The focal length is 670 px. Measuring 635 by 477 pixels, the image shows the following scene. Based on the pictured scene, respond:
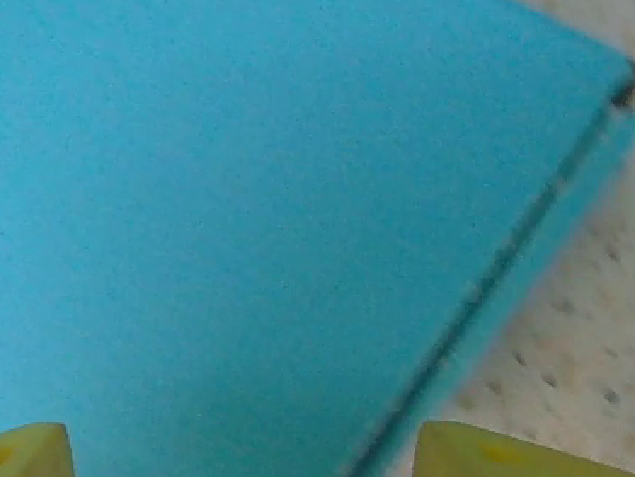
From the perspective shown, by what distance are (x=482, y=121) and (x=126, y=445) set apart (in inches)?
3.20

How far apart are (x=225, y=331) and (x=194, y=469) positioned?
0.96 inches

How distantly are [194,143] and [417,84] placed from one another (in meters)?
0.04

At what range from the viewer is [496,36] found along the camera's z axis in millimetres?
106

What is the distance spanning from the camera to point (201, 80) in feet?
0.38

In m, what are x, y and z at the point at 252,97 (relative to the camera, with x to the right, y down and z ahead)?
(-0.011, -0.024, 0.113)

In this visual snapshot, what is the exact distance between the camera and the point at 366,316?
0.11 meters

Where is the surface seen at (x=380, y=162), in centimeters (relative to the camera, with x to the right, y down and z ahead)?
(1.0, -1.2, 10.9)

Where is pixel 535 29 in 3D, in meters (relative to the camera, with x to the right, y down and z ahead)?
(0.033, -0.032, 0.105)

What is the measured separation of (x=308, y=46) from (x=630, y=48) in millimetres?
58

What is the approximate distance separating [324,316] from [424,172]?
28mm

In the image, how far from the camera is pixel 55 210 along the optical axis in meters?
0.12

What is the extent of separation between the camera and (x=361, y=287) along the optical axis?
109 millimetres

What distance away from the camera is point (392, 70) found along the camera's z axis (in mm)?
109

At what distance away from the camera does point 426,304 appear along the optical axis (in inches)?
4.24

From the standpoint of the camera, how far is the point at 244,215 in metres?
0.11

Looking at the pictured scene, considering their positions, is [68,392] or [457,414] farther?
[457,414]

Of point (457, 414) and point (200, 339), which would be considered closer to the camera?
point (200, 339)

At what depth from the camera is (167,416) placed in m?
0.12
